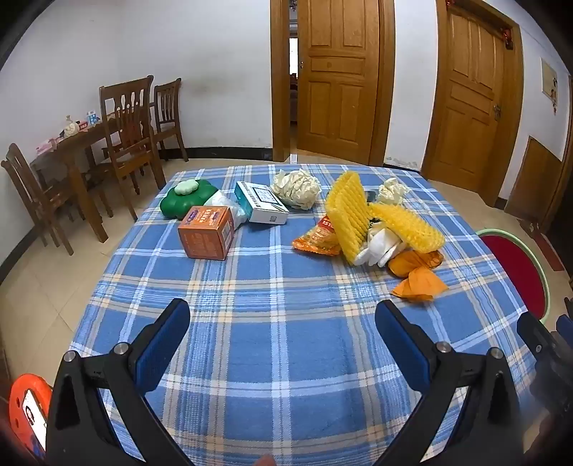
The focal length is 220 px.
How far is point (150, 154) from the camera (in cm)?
122.6
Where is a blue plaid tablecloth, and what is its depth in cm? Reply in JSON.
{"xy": [271, 322], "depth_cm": 17.9}
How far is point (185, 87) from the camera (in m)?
1.615
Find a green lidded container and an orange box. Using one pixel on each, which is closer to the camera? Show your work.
Green lidded container: pixel (186, 200), depth ≈ 29.2 cm
Orange box: pixel (207, 233), depth ≈ 21.3 cm
Compare the depths: 21.3 < 29.2
Closer to the camera: orange box
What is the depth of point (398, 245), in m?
0.204
